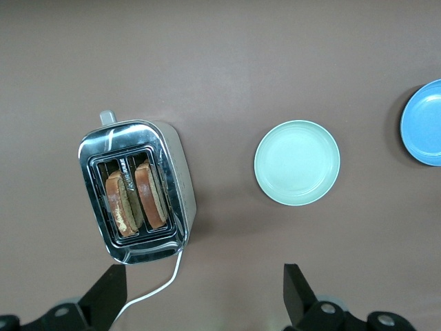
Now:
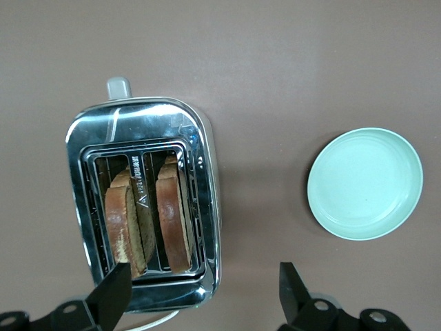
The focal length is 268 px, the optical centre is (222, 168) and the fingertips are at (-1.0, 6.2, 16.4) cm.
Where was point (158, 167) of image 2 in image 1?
[139, 165]
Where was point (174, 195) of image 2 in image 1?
[146, 177]
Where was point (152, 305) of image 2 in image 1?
[145, 256]
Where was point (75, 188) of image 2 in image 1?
[86, 184]
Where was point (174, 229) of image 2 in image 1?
[148, 199]
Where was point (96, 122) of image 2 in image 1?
[95, 140]
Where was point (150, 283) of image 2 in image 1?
[142, 241]
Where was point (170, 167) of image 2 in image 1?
[145, 163]
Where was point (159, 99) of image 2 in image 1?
[133, 121]
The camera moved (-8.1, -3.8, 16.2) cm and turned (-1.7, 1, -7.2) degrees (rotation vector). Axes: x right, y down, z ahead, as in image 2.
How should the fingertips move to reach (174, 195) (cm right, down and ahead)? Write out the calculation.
In image 1: (146, 177)
Lens distortion: small
Corrected for the turn = (146, 177) rotated by (1.7, -1, 7.2) degrees = (141, 159)
Shift in y = 159 - 195 = -36 px
Pixels from centre = 159 - 168 = -9 px
Depth = (focal length × move down - pixels from centre × move ahead) / shift = (268 × (-3.8) - (-9) × 16.2) / (-36) = (-1018.4 - (-145.8)) / (-36) = -872.6 / (-36) = 24.2 cm
Right of the camera = (x - centre x) × depth / focal length = (174 - 222) × 24.2 / 268 = -4.3 cm
Down from the camera = (y - centre y) × depth / focal length = (195 - 168) × 24.2 / 268 = 2.4 cm
Offset = (right, down, depth) - fingertips = (-4.3, 2.4, 24.2) - (-1.0, 6.2, 16.4) = (-3.3, -3.8, 7.8) cm
Would closing now pinch that exact spot? no
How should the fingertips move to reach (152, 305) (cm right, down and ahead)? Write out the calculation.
In image 1: (145, 256)
Lens distortion: small
Corrected for the turn = (145, 256) rotated by (1.7, -1, 7.2) degrees = (131, 237)
Shift in y = 237 - 305 = -68 px
Pixels from centre = 237 - 168 = 69 px
Depth = (focal length × move down - pixels from centre × move ahead) / shift = (268 × (-3.8) - 69 × 16.2) / (-68) = (-1018.4 - 1117.8) / (-68) = -2136.2 / (-68) = 31.4 cm
Right of the camera = (x - centre x) × depth / focal length = (152 - 222) × 31.4 / 268 = -8.2 cm
Down from the camera = (y - centre y) × depth / focal length = (305 - 168) × 31.4 / 268 = 16.1 cm
Offset = (right, down, depth) - fingertips = (-8.2, 16.1, 31.4) - (-1.0, 6.2, 16.4) = (-7.2, 9.9, 15.0) cm
Would closing now pinch that exact spot? no
